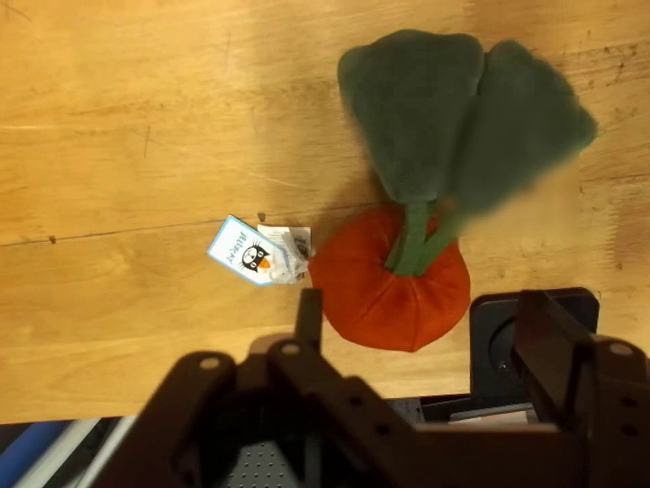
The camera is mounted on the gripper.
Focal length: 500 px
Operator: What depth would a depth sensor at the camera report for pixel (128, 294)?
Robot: The camera is 13.0in from pixel (128, 294).
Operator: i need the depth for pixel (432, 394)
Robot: I'd estimate 13.7in.
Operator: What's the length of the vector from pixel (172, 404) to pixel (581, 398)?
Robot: About 3.9in apart.
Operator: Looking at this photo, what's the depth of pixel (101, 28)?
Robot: 10.1in from the camera.
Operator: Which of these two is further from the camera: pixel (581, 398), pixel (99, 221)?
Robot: Pixel (99, 221) is further.
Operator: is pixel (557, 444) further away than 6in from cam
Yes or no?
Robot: no
